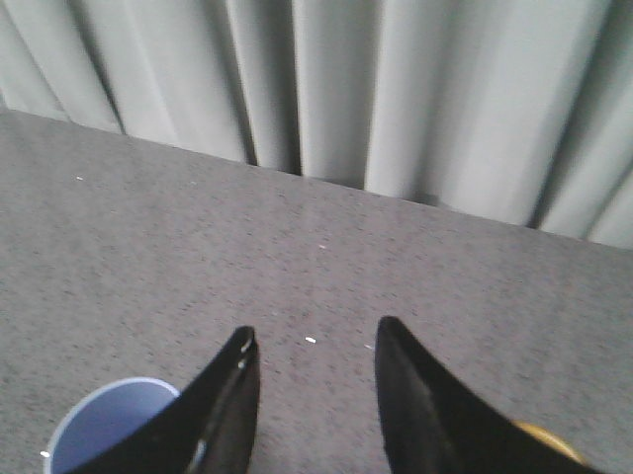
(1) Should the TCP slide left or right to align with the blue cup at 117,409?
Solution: That's left.
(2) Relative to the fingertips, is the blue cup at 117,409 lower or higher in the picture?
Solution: The blue cup at 117,409 is lower in the picture.
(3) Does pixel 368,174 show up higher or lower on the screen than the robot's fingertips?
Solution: In the picture, pixel 368,174 appears higher than the robot's fingertips.
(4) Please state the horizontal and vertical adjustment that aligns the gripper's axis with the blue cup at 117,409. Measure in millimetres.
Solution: Go 123 mm left and 140 mm down.
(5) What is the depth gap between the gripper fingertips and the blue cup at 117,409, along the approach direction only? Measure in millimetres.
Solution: Estimated 145 mm.
